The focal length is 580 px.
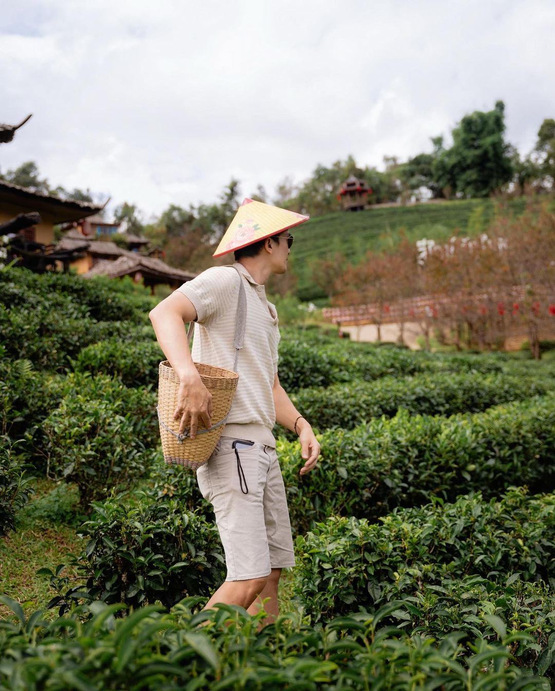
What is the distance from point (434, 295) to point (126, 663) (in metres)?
22.6

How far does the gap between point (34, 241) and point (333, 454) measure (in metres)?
14.1

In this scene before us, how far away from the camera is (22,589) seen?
118 inches

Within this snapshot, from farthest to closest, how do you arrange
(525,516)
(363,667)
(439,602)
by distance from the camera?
(525,516) → (439,602) → (363,667)

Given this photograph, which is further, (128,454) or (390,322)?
(390,322)

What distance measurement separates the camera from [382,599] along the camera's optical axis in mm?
2482

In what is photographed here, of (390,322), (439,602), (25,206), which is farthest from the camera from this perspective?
(390,322)

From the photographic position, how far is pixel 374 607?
2.56 m

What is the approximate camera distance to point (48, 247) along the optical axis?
15.8 metres

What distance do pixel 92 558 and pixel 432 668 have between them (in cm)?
157

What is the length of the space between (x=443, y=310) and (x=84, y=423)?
19.6 meters

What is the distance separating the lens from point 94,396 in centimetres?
443

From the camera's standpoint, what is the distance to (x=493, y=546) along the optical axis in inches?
115

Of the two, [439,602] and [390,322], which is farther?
[390,322]

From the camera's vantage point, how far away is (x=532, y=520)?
3205 mm

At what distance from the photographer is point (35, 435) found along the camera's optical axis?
428cm

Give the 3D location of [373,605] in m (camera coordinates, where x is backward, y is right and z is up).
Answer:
(-2.55, 0.43, -1.15)

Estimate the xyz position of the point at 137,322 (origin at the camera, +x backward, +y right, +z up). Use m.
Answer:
(-9.40, -2.29, 0.37)

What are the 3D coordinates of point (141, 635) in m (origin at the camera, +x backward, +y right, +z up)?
(-1.03, -0.24, -0.52)

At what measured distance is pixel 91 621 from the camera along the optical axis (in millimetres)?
1202

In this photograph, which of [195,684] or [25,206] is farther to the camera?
[25,206]

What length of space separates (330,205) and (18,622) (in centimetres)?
6722

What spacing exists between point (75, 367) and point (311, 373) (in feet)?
9.76
